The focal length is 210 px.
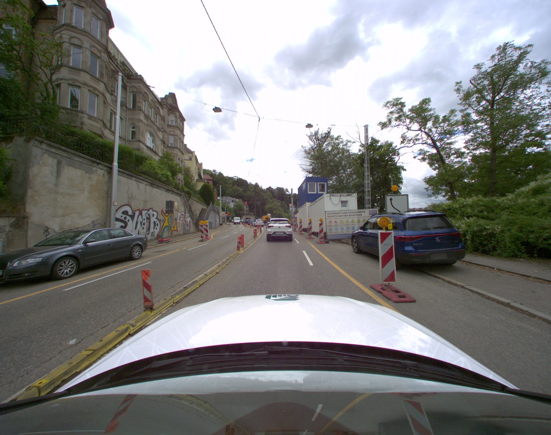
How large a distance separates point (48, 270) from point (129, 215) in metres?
8.24

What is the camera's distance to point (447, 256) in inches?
209

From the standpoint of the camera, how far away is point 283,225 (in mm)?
13226

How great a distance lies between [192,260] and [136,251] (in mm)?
2671

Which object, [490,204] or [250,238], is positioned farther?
[250,238]

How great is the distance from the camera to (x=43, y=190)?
8.35m

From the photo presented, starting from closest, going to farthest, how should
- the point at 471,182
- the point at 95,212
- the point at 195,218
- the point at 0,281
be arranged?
the point at 0,281, the point at 95,212, the point at 471,182, the point at 195,218

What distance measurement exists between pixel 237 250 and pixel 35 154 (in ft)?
28.4

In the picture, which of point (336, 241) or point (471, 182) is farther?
point (471, 182)

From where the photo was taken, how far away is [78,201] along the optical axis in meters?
9.79

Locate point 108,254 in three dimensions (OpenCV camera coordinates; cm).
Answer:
(-603, 135, 729)

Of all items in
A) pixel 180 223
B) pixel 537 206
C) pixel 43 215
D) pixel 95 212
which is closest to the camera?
pixel 537 206

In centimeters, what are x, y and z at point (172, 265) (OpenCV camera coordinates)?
(-373, 168, 718)

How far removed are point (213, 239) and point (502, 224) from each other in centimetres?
1588

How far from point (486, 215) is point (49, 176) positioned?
18.2 metres

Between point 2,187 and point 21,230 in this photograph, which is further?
point 21,230

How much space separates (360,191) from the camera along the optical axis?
19093 millimetres

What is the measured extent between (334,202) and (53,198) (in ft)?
49.4

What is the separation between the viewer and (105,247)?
23.4 ft

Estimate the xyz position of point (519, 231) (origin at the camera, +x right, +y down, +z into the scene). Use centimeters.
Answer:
(749, 48, 642)

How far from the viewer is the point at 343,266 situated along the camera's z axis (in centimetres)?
656

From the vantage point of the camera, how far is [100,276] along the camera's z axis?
6054mm

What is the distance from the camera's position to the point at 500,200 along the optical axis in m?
8.81
